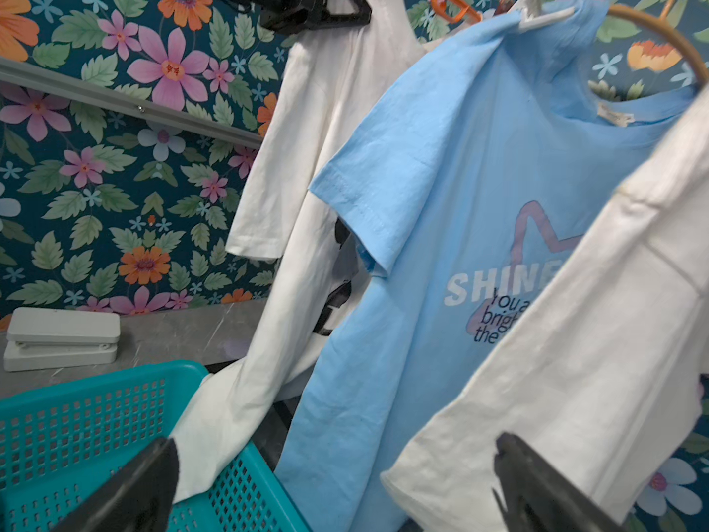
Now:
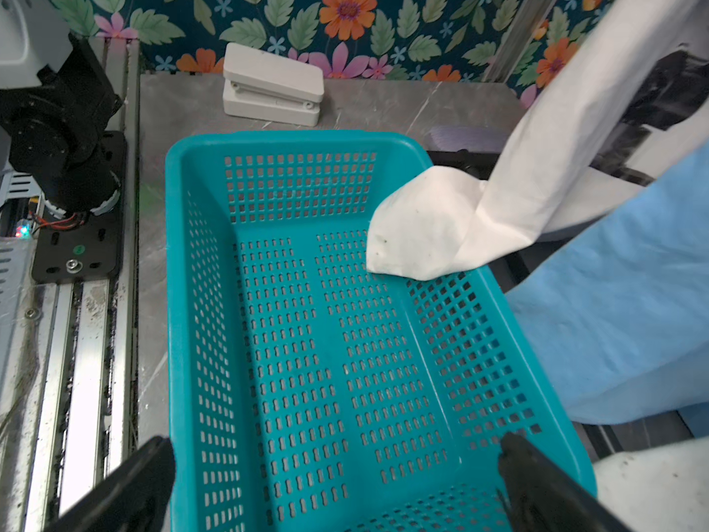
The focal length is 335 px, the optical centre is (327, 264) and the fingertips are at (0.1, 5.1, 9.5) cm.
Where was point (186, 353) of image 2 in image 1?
out of view
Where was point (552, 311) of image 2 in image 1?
[304, 470]
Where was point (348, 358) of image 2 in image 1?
out of view
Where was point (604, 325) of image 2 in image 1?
[331, 468]
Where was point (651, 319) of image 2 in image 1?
[348, 453]
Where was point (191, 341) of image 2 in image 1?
out of view
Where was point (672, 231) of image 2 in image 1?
[327, 396]
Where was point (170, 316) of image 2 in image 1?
out of view
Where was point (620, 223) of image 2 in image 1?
[308, 398]
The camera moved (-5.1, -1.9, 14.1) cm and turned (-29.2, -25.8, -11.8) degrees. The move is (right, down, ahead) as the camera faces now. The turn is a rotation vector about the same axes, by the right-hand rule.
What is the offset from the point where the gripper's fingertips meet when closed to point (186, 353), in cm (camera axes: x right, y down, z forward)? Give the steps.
Match in image 1: out of view, so can't triangulate
Depth by eye ≈ 21.2 cm
Right of the camera ≈ -9.0 cm
Down from the camera ≈ 5.3 cm
Offset = (right, down, depth) - fingertips = (-9.0, 5.3, 21.2) - (0.1, 5.1, 9.5) = (-9.1, 0.2, 11.7) cm
Would the fingertips close on that exact spot? no
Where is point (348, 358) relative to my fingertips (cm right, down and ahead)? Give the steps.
Match in image 1: out of view, so can't triangulate
Depth by eye ≈ 34.1 cm
Right of the camera ≈ 2.1 cm
Down from the camera ≈ 8.9 cm
Offset = (right, down, depth) - fingertips = (2.1, 8.9, 34.1) - (0.1, 5.1, 9.5) = (2.0, 3.8, 24.6) cm
Would the fingertips close on that exact spot? no
